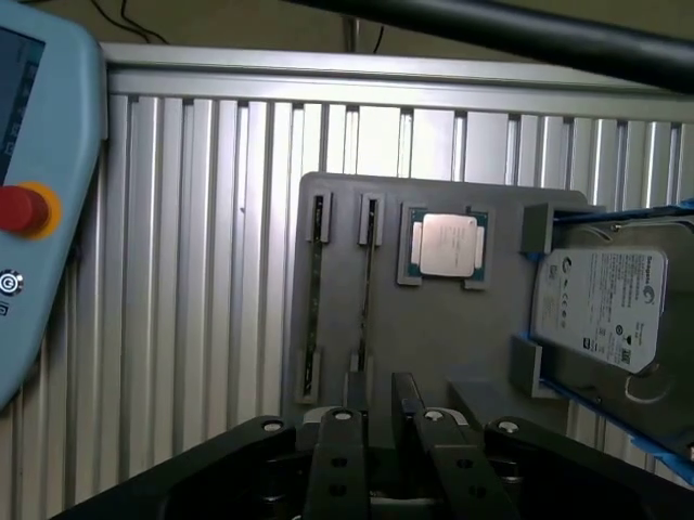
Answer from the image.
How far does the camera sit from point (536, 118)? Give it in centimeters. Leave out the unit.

31.2

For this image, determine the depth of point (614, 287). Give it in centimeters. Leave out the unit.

21.7

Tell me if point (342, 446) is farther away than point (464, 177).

No

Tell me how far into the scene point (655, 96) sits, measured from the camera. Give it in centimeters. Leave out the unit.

31.2

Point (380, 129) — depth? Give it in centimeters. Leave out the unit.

31.2

